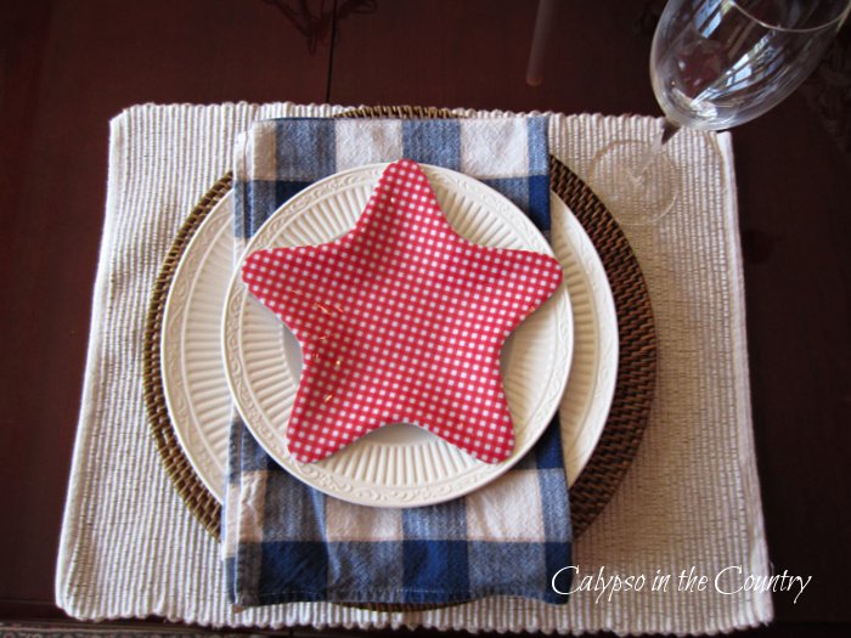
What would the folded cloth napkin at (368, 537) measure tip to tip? Roughly 28.6 centimetres.
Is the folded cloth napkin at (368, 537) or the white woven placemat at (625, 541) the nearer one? The folded cloth napkin.
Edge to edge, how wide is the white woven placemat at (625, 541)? Roughly 47.1 centimetres.
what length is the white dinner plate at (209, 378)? Roughly 28.3 centimetres.
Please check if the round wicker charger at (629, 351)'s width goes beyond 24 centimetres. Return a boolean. True
